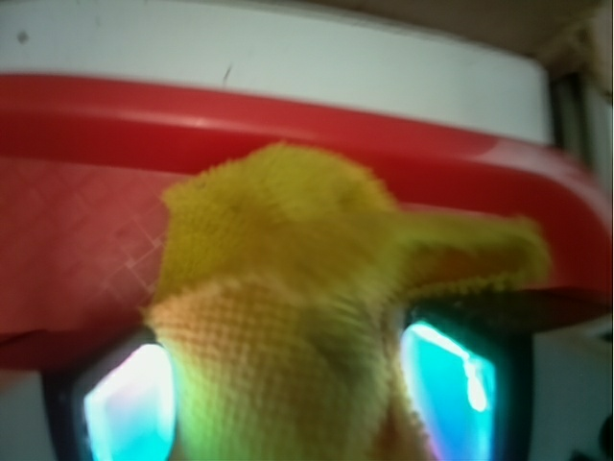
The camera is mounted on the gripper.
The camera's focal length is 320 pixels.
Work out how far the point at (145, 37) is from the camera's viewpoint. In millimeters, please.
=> ~111 mm
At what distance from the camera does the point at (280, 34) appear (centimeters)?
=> ~11.9 cm
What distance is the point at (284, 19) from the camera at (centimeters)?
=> ~12.0 cm
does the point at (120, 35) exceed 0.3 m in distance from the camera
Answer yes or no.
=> no
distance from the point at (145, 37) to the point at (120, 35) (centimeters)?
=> ~0.9 cm
